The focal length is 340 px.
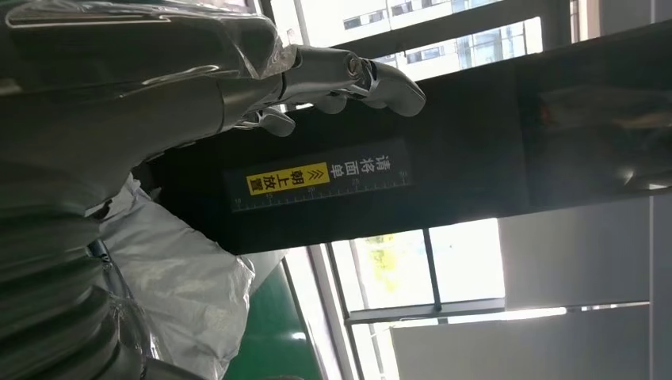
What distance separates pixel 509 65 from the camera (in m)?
0.314

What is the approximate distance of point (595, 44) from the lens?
0.299 m
